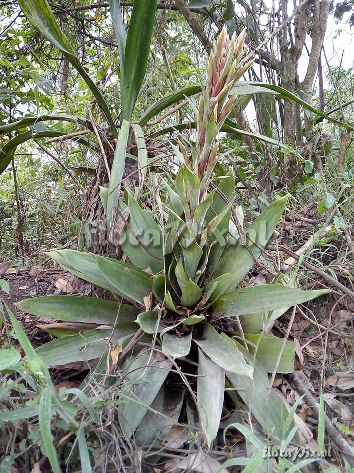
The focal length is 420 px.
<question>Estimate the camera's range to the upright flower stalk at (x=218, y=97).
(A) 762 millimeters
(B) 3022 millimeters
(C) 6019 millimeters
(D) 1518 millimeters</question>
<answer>A</answer>
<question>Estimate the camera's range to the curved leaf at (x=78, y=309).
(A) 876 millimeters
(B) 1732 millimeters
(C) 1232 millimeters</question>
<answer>A</answer>
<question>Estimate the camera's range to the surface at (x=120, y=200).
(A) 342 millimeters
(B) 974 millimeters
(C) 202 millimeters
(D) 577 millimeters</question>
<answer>B</answer>
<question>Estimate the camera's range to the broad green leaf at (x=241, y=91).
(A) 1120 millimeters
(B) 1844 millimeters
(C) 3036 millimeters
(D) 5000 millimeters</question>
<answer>A</answer>
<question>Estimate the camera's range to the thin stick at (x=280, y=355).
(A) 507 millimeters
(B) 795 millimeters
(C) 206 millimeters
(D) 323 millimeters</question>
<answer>B</answer>
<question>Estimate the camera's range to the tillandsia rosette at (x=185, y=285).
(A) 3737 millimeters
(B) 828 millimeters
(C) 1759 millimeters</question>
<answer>B</answer>
